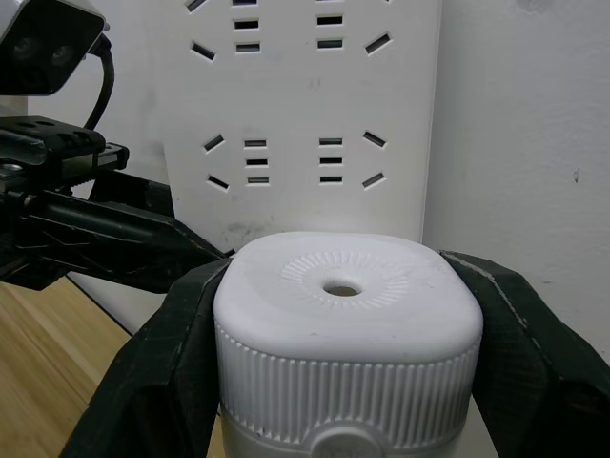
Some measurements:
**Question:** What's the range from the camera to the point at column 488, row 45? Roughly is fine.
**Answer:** 5 inches.

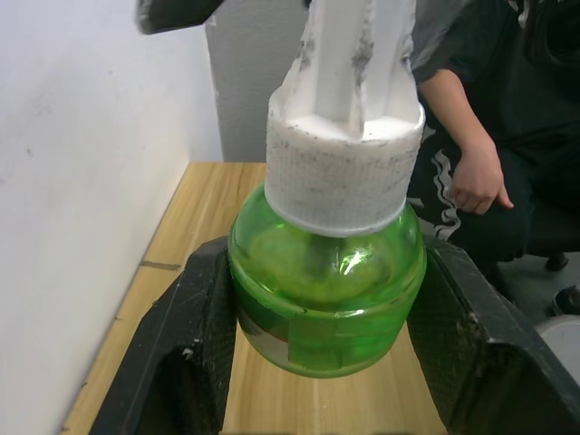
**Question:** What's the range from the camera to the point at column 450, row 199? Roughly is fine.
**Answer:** 29 inches.

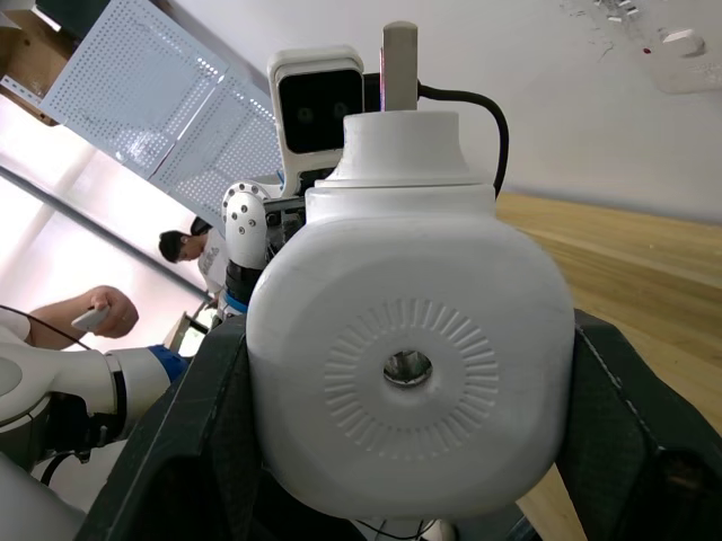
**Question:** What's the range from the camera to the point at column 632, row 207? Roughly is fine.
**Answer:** 18 inches.

